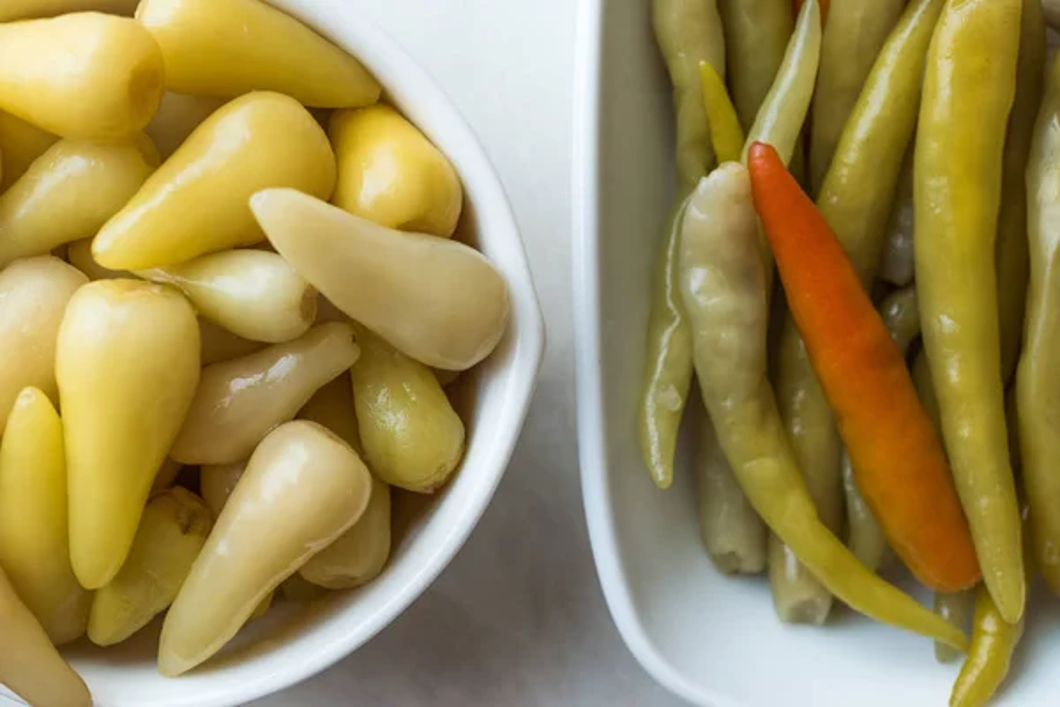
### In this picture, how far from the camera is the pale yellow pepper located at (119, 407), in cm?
It's 25.6 cm away.

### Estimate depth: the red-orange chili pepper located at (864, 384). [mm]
Approximately 289 mm.

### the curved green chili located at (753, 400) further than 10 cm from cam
yes

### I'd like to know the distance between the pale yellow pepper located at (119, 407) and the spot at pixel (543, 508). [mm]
That's roughly 87 mm.

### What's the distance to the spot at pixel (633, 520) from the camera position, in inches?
I'd estimate 11.7 in.

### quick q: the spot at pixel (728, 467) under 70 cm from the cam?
yes

